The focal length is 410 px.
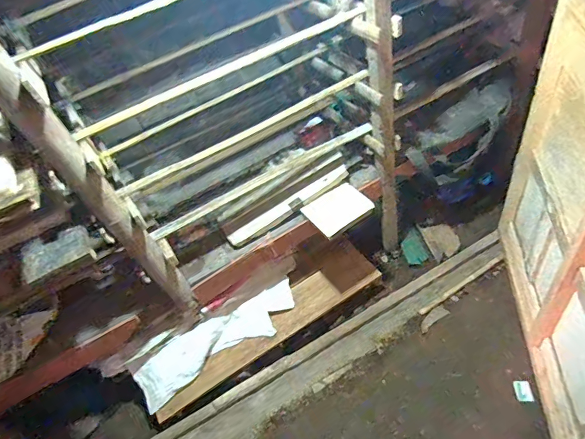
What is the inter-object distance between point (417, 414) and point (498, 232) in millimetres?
810

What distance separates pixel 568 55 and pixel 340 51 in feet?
2.175

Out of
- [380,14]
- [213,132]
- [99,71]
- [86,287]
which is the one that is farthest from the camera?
[213,132]

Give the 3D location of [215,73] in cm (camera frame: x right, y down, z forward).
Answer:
(-31.3, -59.2, 164.5)

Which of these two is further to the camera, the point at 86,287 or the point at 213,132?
the point at 213,132

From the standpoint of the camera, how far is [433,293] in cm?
167.9

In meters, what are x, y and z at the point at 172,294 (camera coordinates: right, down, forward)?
(-0.385, 0.243, 1.309)

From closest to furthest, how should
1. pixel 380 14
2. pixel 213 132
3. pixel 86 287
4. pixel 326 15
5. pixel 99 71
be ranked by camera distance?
pixel 380 14 → pixel 326 15 → pixel 86 287 → pixel 99 71 → pixel 213 132

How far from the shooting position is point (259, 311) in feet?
5.094

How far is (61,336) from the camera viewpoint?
1.313m

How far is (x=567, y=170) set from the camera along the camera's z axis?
116.0 centimetres

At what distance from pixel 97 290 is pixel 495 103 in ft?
5.152

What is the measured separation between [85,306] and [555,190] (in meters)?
1.521

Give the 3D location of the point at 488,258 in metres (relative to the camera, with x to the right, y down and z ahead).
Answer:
(0.832, 0.167, 1.724)

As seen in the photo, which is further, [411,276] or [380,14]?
[411,276]

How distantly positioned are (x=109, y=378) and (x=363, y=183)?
3.820 feet

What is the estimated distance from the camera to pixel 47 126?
81.9 cm

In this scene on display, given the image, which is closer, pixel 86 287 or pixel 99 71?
pixel 86 287

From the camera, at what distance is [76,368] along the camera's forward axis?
136.9cm

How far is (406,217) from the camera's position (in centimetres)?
179.0

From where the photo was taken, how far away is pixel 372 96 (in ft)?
4.011

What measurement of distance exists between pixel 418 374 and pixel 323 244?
0.591 metres

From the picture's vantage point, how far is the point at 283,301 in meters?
1.579
